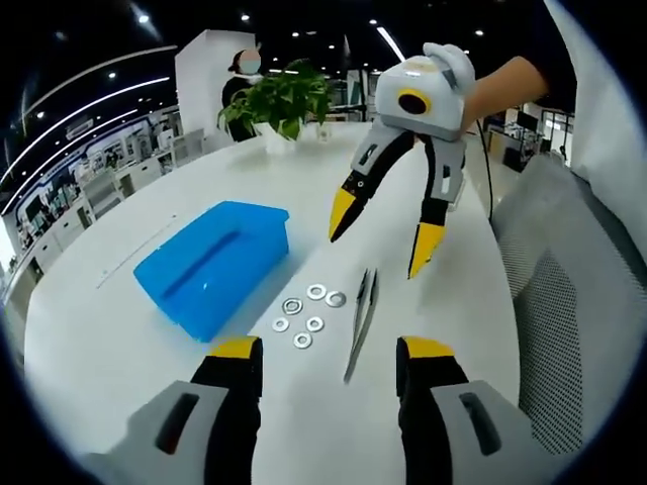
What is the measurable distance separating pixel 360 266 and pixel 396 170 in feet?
1.197

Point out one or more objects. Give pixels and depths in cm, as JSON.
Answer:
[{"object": "potted plant", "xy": [278, 101], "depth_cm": 52.3}, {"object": "blue plastic container", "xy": [213, 265], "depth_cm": 24.1}]

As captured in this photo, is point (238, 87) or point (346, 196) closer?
point (346, 196)

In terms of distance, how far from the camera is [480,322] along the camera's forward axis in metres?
0.156

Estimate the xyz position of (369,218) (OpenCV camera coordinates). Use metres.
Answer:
(0.063, -0.036, 0.316)

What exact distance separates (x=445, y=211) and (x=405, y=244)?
111 millimetres

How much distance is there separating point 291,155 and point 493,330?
70.5 cm

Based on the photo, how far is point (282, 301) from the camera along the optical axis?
0.655 feet

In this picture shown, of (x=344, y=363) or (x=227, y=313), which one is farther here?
(x=227, y=313)

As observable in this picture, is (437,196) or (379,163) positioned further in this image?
(379,163)

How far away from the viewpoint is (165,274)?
20.1 centimetres

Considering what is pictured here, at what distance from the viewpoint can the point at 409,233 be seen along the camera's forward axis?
0.914 ft

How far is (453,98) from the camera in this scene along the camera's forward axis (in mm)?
111

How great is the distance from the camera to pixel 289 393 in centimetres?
12.7

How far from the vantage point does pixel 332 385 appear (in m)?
0.132

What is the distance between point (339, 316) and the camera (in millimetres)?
184

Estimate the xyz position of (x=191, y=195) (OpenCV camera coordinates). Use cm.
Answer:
(-35.2, -12.3, 46.1)

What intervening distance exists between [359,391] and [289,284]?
0.129 metres
